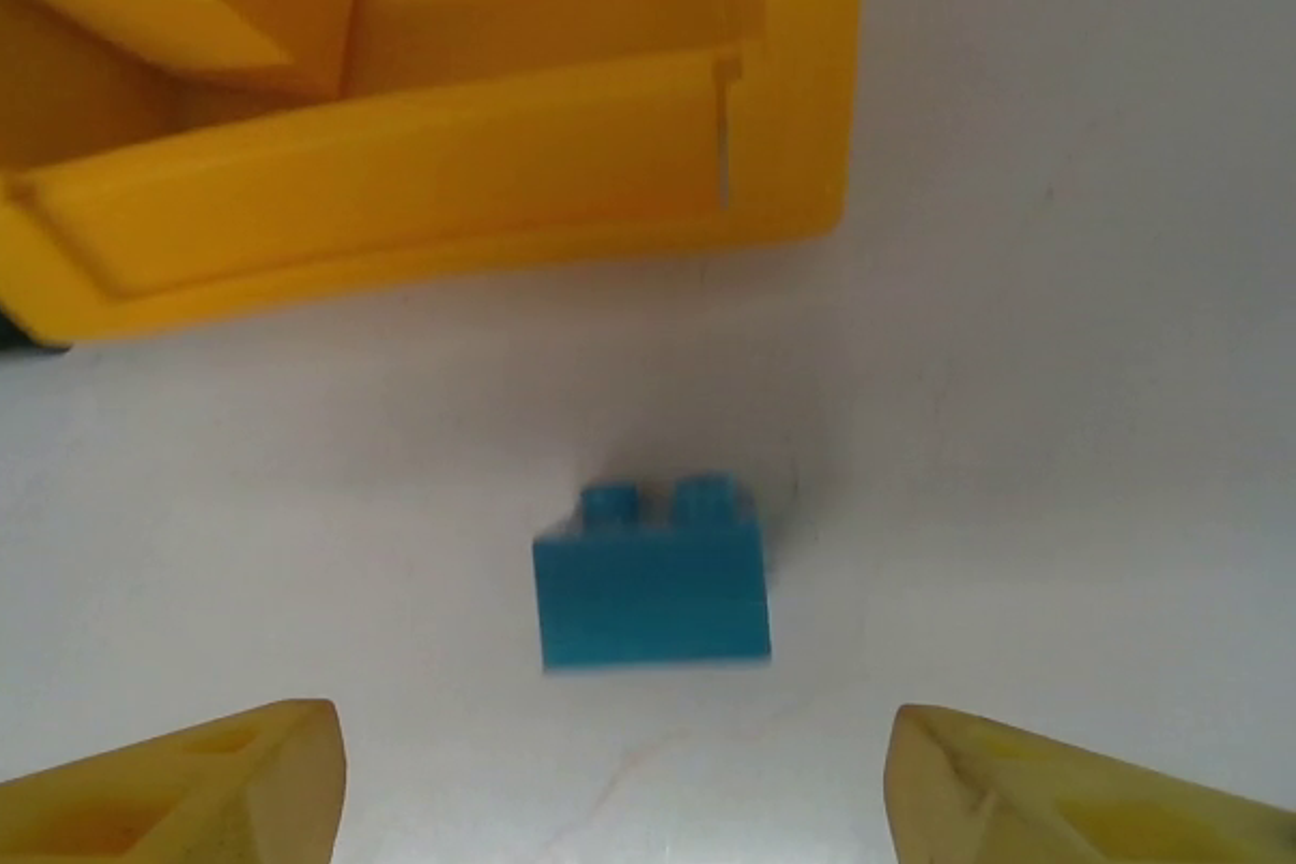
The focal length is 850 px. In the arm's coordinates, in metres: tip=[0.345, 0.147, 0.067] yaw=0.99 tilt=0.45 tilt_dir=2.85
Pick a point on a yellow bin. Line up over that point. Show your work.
Yellow bin: at (377, 136)
Where the gripper would land: (637, 681)
Offset right in the picture ~ -0.031 m
Offset up in the picture ~ 0.072 m
Picture right, in the arm's axes = (cos(yaw), sin(yaw)) = (cos(0.99), sin(0.99)) = (0.549, 0.836)
Picture up, in the arm's axes = (-sin(yaw), cos(yaw)) = (-0.836, 0.549)
Move = offset right * picture right + offset up * picture up = -0.031 * (0.549, 0.836) + 0.072 * (-0.836, 0.549) = (-0.077, 0.014) m
New position = tip + move = (0.345, 0.147) + (-0.077, 0.014) = (0.268, 0.161) m
Distance to move = sqrt((-0.077)**2 + 0.014**2) = 0.078 m
Lined up before the move (within 0.02 m)? 0.078 >= 0.02, so no
